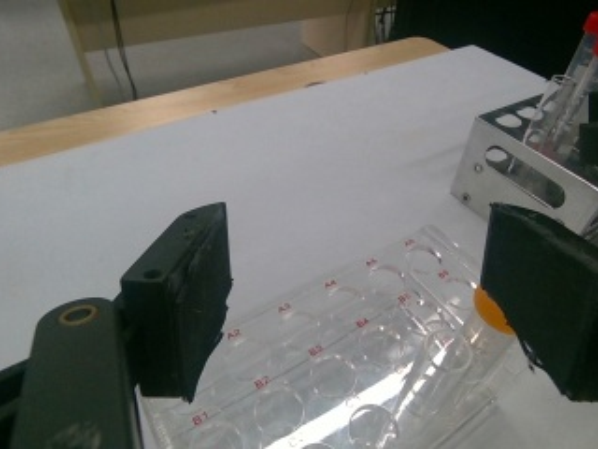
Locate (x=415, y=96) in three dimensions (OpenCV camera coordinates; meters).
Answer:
(0.135, -0.148, 0.463)

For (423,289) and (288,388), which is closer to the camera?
(288,388)

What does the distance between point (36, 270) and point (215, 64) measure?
204.6 centimetres

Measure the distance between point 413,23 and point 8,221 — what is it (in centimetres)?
140.7

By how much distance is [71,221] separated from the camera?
0.311 meters

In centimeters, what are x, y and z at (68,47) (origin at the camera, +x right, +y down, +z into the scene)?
(-123.1, -94.5, 220.7)

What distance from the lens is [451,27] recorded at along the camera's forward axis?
4.015 feet

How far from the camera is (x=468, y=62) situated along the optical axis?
53.3 cm

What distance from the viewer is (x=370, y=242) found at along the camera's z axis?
0.300m

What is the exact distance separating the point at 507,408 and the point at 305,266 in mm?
146

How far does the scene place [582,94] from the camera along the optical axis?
0.270 metres

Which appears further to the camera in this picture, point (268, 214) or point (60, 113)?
point (60, 113)

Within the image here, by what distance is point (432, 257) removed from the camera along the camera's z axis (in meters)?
0.197

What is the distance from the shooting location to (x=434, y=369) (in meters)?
0.156

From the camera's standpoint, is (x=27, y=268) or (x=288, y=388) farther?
(x=27, y=268)

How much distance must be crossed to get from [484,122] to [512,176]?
4.4cm

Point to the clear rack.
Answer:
[331,373]

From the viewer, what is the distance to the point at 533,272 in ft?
0.274
